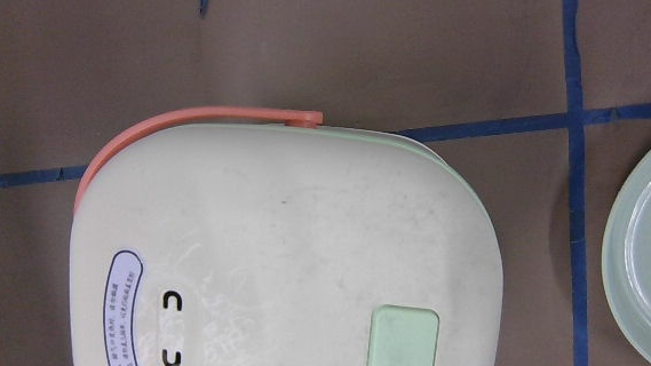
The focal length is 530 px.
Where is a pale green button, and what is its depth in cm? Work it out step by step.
Pixel: (404, 333)
Edge pixels: (369, 355), (434, 362)
Size in the image = √((434 - 369)² + (362 - 355)²) = 65 px
Real size ≈ 2.6 cm
Depth = focal length · real size / size in the image = 530 · 2.6 / 65 = 21.2 cm
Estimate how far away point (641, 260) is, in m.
0.356
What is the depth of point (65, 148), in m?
0.408
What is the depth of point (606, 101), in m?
0.350
